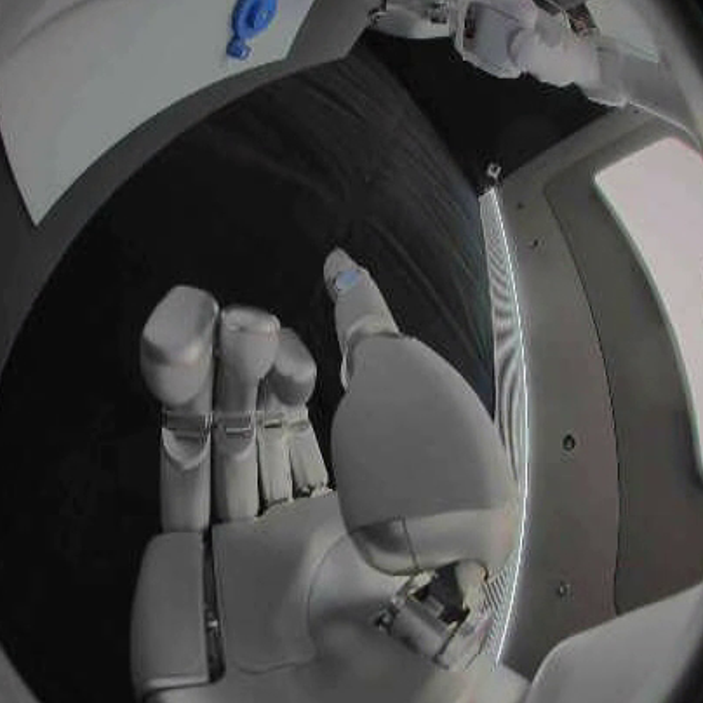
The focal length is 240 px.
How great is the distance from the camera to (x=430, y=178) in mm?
1618

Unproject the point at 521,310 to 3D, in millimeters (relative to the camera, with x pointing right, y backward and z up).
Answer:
(1605, -1891, 312)

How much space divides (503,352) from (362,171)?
1523 mm

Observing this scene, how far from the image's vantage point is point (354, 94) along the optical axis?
3.891 ft

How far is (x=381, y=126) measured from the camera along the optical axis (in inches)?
51.47

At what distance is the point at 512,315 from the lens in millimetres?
1884

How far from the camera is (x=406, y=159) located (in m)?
1.41

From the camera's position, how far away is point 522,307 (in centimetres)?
188.0

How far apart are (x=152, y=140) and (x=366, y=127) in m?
1.40

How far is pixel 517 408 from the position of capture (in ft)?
5.05

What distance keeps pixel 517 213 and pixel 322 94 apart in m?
2.39

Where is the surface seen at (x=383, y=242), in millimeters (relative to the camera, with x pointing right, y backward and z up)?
(153, -1038, 402)

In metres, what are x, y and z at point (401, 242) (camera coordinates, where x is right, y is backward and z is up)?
(0.256, -1.133, 0.440)

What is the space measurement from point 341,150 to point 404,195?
46.1 centimetres

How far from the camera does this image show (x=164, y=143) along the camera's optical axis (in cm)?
16.7

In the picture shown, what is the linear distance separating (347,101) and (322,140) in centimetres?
49.8

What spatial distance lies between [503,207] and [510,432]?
2.24m

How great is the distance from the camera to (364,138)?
1131mm
